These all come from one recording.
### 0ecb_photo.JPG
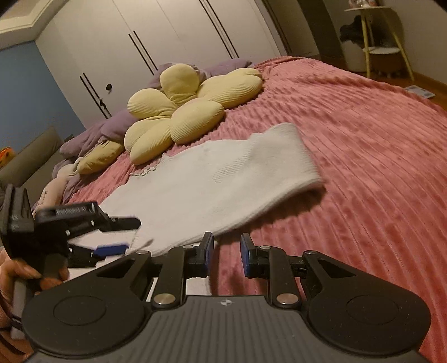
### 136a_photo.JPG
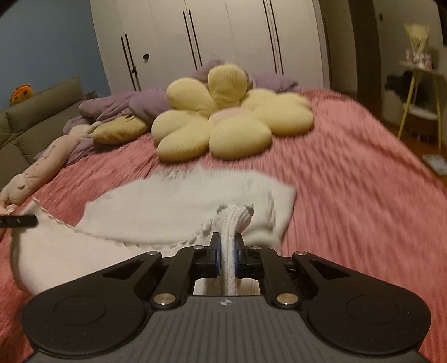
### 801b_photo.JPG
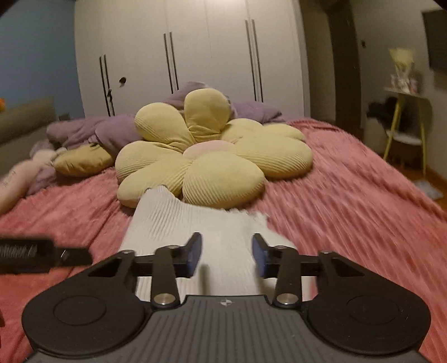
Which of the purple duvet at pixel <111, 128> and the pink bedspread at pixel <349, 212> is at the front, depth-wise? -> The pink bedspread
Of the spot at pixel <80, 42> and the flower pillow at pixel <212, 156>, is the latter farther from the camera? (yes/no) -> No
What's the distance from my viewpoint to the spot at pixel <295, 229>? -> 0.275 metres
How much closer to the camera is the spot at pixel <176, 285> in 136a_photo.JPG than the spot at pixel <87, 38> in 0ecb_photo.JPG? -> 1.447 metres
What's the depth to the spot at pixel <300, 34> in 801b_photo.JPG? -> 1.508 metres
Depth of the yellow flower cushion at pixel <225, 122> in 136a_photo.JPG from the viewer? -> 0.526 metres
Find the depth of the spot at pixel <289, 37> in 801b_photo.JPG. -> 1.540 metres
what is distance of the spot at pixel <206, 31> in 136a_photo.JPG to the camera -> 1.656 metres
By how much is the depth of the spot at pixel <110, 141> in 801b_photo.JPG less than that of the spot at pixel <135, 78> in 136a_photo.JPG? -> 1.386 metres
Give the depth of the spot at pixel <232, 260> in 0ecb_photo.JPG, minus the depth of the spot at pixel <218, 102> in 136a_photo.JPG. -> -0.525 metres
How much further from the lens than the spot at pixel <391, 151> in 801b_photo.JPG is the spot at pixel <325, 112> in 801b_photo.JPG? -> 1.914 metres
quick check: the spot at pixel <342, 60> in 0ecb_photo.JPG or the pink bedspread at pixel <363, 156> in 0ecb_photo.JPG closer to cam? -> The pink bedspread at pixel <363, 156> in 0ecb_photo.JPG
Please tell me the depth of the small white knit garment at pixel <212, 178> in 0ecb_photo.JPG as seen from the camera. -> 0.302 metres
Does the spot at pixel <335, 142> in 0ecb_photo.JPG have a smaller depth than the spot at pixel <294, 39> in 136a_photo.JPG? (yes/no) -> Yes
